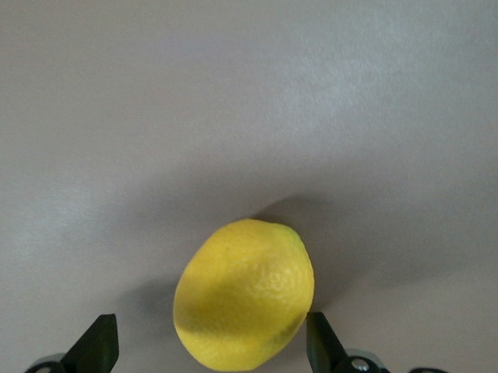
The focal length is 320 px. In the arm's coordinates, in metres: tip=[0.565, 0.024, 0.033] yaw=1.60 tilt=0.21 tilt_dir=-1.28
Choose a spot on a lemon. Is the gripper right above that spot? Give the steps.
Lemon: at (244, 294)
Spot straight below the gripper: (212, 317)
Error right in the picture ≈ 0.020 m
Error up in the picture ≈ 0.022 m
Picture right, in the arm's axes = (cos(yaw), sin(yaw)) = (cos(1.60), sin(1.60)) = (-0.029, 1.000)
Picture up, in the arm's axes = (-sin(yaw), cos(yaw)) = (-1.000, -0.029)
Move = error right · picture right + error up · picture up = 0.020 · (-0.029, 1.000) + 0.022 · (-1.000, -0.029) = (-0.023, 0.019) m
Target = tip + move = (0.565, 0.024) + (-0.023, 0.019) = (0.542, 0.043) m
Distance to move = √((-0.023)² + 0.019²) = 0.030 m
Lined up (within 0.02 m)? 0.030 ≥ 0.02, so no
